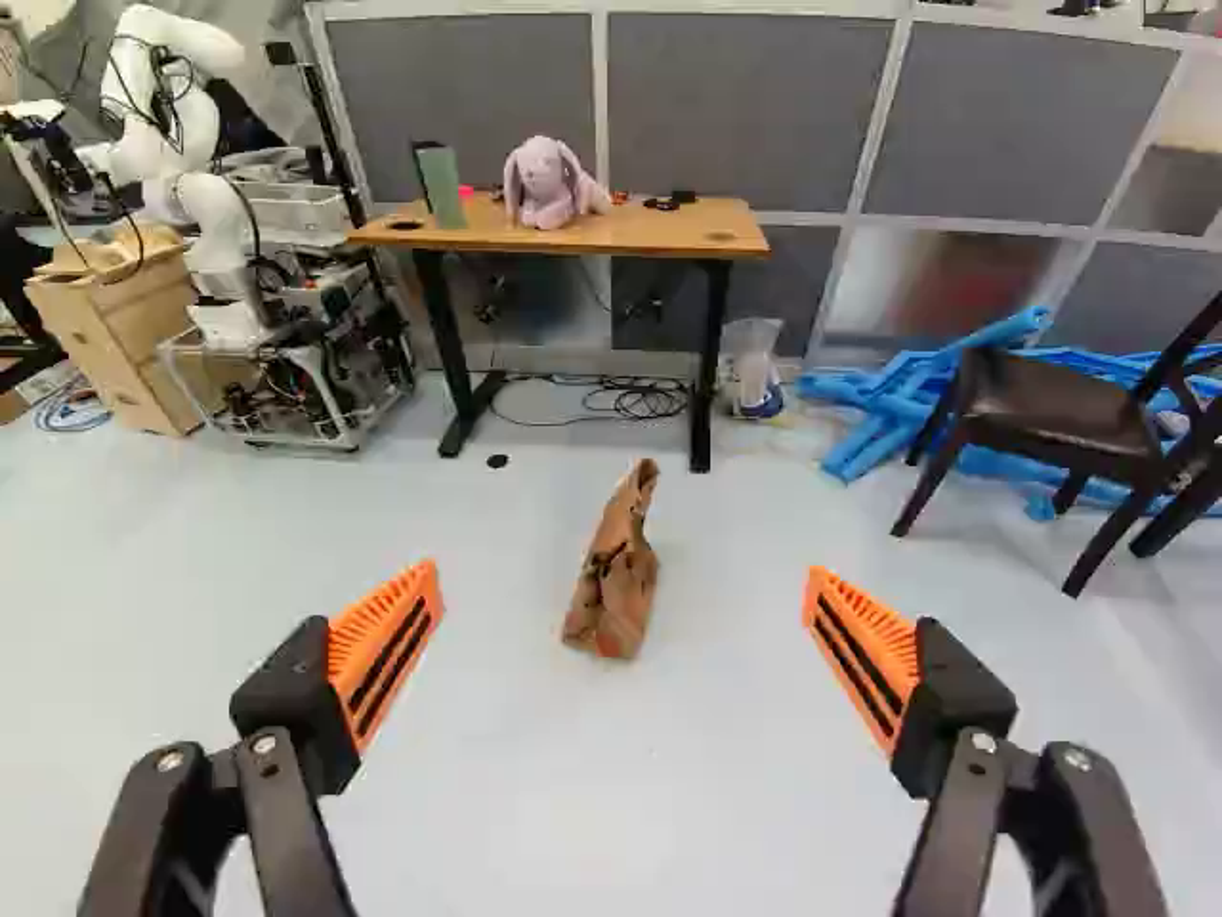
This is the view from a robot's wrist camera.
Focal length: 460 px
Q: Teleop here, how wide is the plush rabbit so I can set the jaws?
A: 21.0 centimetres
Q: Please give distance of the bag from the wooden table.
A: 85.3 centimetres
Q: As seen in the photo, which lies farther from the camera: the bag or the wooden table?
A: the wooden table
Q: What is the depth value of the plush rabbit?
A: 114.5 centimetres
